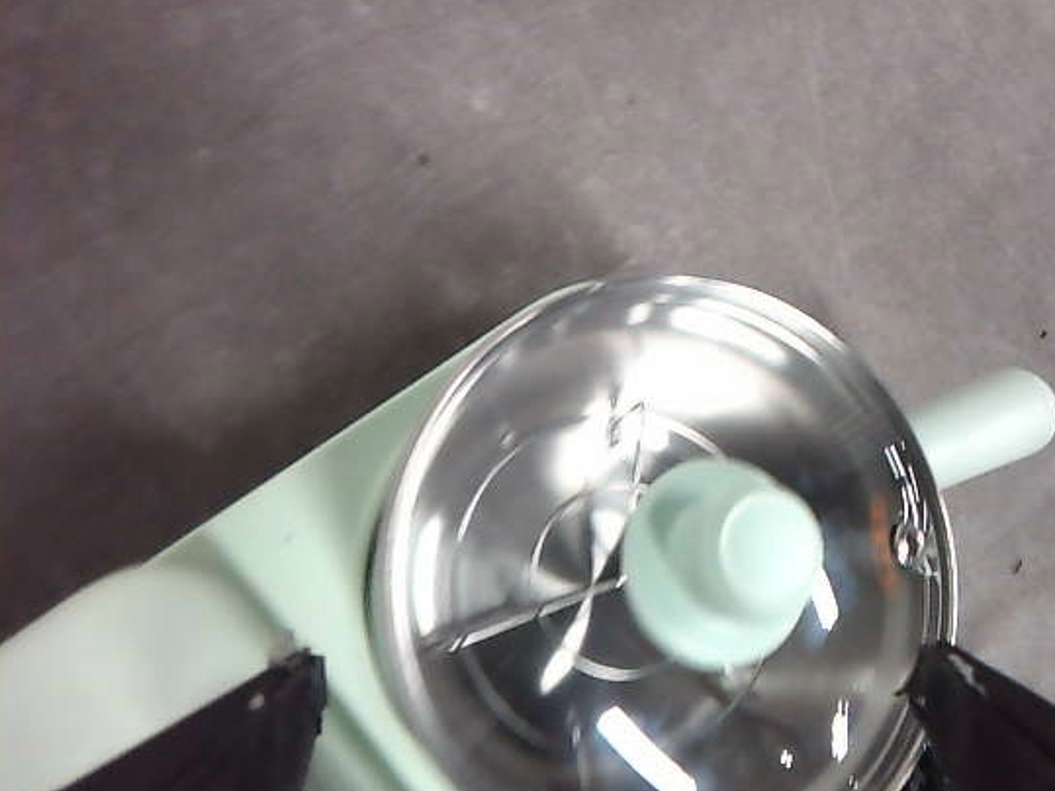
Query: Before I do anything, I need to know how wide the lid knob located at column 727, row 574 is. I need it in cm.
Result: 4.5 cm
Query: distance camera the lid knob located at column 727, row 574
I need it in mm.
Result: 188 mm
